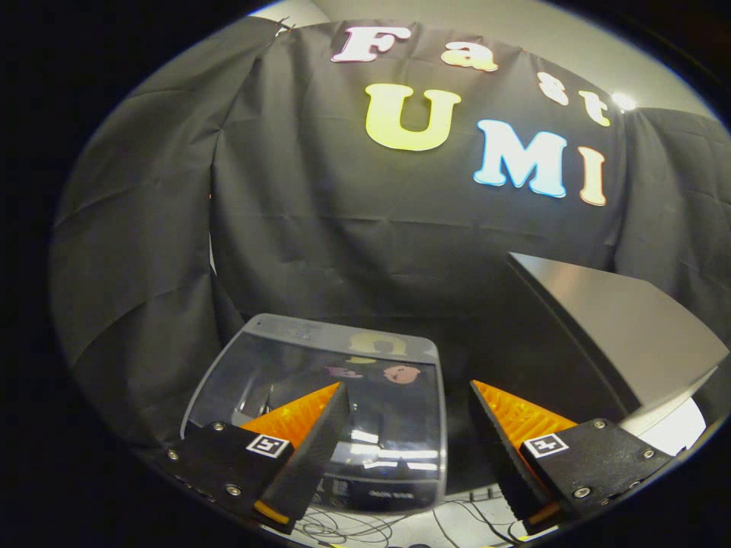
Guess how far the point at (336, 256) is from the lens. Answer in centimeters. 81.1
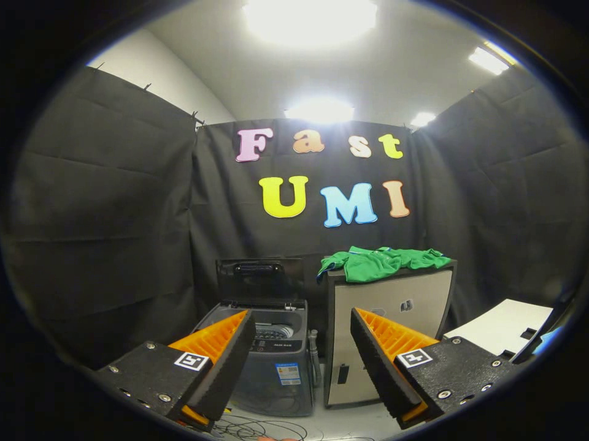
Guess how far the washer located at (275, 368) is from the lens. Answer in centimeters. 41.2
